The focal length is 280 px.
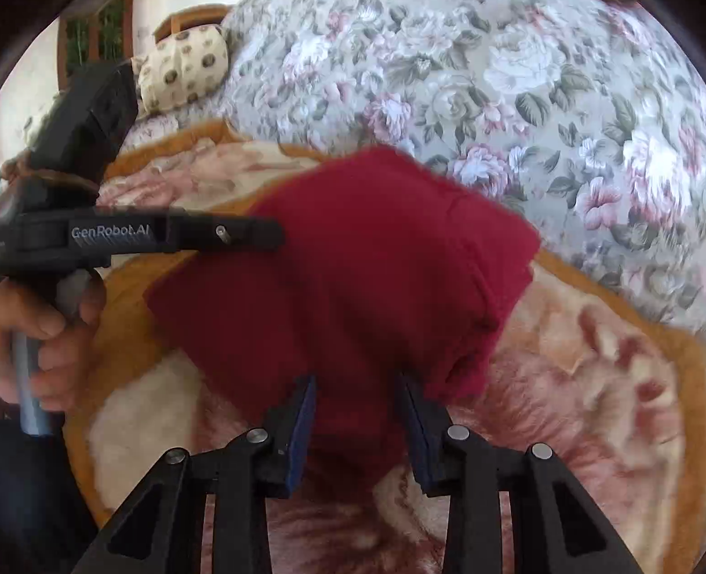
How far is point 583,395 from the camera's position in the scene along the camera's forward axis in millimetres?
126

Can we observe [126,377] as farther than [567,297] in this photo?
No

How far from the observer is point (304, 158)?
1.339 feet

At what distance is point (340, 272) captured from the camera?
13.7 centimetres

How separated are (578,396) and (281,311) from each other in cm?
18.9

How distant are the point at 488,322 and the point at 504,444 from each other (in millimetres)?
66

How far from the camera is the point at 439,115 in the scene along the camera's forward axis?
0.305m

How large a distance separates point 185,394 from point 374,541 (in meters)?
0.121

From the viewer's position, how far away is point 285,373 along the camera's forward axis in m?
0.119

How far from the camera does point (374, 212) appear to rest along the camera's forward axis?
160 millimetres

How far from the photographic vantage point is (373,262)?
0.138 meters

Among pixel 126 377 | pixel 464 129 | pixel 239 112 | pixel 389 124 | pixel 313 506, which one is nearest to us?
pixel 313 506

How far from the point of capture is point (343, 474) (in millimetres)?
102

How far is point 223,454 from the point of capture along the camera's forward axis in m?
0.061

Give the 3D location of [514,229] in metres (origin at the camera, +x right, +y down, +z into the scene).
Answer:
(0.111, -0.042, 0.169)

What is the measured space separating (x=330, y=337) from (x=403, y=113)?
1.130ft

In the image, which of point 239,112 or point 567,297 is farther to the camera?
point 239,112

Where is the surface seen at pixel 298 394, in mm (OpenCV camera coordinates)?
(-20, 38, 94)

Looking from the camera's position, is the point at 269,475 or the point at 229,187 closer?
the point at 269,475

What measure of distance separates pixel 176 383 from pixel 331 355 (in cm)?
9.4

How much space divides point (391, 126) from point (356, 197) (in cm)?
25.1

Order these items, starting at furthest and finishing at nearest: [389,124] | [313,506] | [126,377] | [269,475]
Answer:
1. [389,124]
2. [126,377]
3. [313,506]
4. [269,475]

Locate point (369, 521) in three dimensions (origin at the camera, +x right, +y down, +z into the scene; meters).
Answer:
(0.007, 0.098, 0.088)
